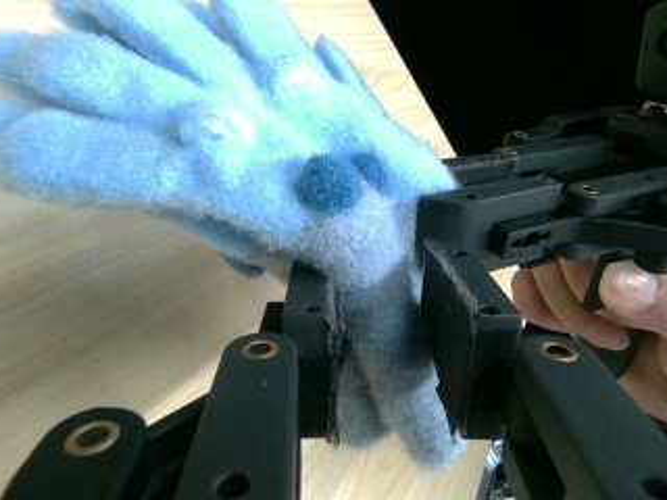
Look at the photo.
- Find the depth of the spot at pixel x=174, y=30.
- It's 8.9 cm away.
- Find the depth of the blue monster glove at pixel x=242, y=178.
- It's 8.5 cm away.
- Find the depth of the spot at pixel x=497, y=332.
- It's 6.6 cm away.
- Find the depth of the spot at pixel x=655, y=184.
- It's 12.4 cm away.
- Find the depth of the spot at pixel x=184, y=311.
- It's 17.0 cm away.
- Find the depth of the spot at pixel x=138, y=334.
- It's 15.4 cm away.
